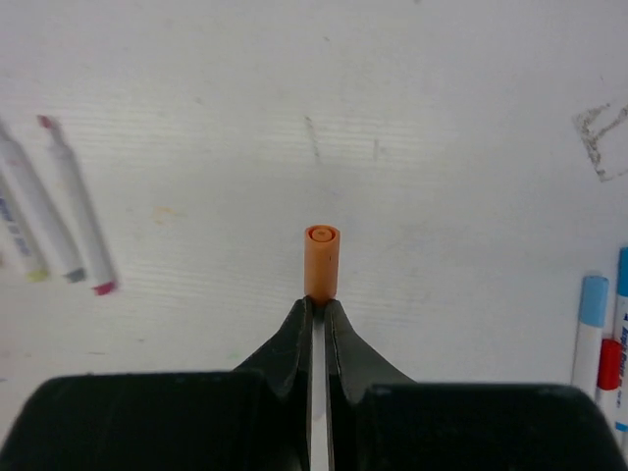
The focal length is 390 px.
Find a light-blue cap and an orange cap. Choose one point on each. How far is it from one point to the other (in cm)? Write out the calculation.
Light-blue cap: pixel (594, 296), depth ≈ 24.1 cm
Orange cap: pixel (321, 237), depth ≈ 13.4 cm
Gap across the image ≈ 17.6 cm
Depth gap = 24.1 - 13.4 = 10.7 cm
Straight-line distance = sqrt(gap across the image^2 + depth gap^2) = sqrt(17.6^2 + 10.7^2) = 20.6 cm
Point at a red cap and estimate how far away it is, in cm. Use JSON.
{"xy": [611, 348], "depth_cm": 24.5}
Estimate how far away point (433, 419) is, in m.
0.032
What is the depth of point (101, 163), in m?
0.236
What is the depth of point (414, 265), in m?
0.245
